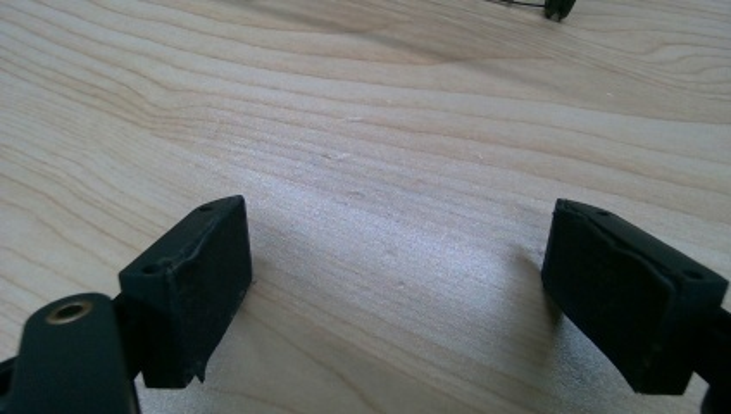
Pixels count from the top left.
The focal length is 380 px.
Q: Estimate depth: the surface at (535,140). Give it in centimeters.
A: 12.2 cm
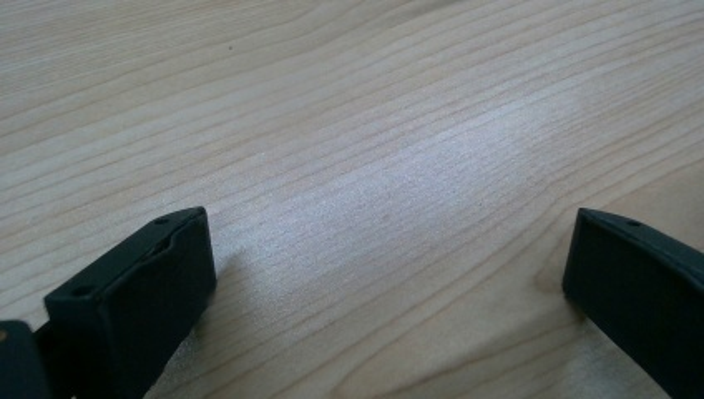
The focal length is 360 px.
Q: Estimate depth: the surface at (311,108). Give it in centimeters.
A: 12.4 cm
